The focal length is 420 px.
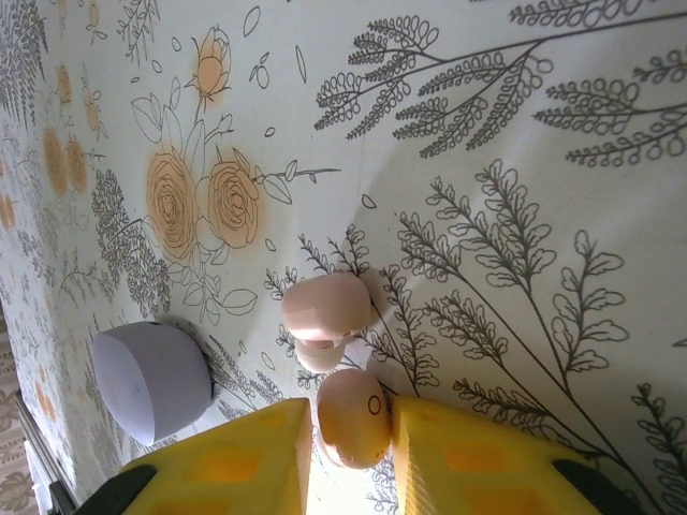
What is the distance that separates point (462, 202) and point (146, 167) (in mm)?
133

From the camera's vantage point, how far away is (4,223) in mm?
401

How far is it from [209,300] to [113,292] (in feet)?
0.333

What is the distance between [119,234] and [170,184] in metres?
0.063

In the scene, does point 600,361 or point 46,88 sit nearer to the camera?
point 600,361

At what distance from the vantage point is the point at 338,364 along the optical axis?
10.0 cm

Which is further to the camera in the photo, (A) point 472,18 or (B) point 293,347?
(B) point 293,347

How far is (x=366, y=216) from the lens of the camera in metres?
0.091

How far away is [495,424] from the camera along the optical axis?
75 mm

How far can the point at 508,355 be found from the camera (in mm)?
74

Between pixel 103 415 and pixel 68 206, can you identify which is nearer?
pixel 68 206

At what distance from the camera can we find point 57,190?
25.3 cm

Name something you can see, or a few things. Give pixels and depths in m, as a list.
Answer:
- table [515, 215]: 0.069 m
- lilac pebble [150, 383]: 0.137 m

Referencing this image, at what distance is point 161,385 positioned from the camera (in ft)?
0.455

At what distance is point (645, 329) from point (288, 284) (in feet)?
0.263

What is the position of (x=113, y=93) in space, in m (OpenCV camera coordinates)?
(-0.096, -0.067, 0.170)

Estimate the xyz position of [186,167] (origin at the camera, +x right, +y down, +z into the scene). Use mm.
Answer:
(-54, -30, 140)

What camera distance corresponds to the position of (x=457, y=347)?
0.081m
